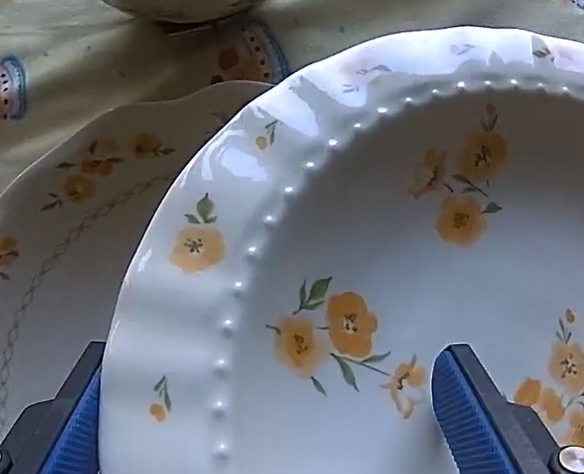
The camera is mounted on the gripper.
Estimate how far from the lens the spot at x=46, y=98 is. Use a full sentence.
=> The spot at x=46, y=98 appears at a camera distance of 209 millimetres.
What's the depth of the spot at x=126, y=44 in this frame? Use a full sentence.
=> Seen from the camera, the spot at x=126, y=44 lies at a depth of 220 millimetres.
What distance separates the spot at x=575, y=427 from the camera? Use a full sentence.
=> By my estimate, the spot at x=575, y=427 is 122 millimetres from the camera.
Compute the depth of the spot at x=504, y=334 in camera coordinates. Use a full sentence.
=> In camera coordinates, the spot at x=504, y=334 has a depth of 134 millimetres.
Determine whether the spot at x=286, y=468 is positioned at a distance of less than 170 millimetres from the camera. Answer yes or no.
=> Yes
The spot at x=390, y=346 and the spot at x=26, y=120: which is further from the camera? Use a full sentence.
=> Of the two, the spot at x=390, y=346 and the spot at x=26, y=120, the farther is the spot at x=26, y=120.
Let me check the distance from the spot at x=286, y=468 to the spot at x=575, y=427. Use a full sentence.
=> The distance of the spot at x=286, y=468 from the spot at x=575, y=427 is about 77 millimetres.
